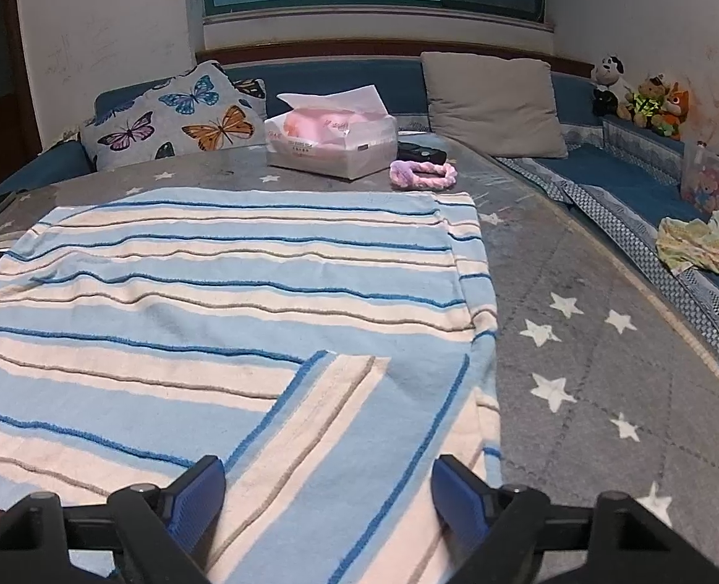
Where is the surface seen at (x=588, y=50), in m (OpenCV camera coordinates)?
(1.315, -1.418, 2.134)

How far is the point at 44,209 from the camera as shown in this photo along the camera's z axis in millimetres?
461

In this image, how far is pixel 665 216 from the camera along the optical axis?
125.1cm

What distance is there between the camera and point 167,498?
8.9 cm

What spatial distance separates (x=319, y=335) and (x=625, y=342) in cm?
17.6

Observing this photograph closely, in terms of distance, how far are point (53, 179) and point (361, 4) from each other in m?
1.984

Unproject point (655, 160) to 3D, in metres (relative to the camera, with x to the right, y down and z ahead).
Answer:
(1.243, -0.594, 1.590)

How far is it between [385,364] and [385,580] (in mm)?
94

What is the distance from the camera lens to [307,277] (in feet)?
0.911

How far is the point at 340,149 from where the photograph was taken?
1.420ft

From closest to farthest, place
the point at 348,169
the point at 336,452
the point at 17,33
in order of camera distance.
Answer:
the point at 336,452 < the point at 348,169 < the point at 17,33

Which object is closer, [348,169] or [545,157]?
[348,169]

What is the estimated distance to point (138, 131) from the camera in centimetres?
140.9

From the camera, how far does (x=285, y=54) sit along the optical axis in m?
1.893

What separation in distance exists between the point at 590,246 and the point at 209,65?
1.667m

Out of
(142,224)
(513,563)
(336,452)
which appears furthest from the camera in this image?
(142,224)

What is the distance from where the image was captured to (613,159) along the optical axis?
5.910ft

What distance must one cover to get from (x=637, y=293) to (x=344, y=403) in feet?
0.758

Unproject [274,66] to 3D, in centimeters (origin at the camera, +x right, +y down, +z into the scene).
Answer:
(-33.0, -94.0, 171.2)

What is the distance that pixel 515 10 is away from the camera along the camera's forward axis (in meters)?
2.447

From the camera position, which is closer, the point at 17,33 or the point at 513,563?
the point at 513,563

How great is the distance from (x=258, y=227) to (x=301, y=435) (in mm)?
214

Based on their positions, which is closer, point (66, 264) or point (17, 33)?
point (66, 264)
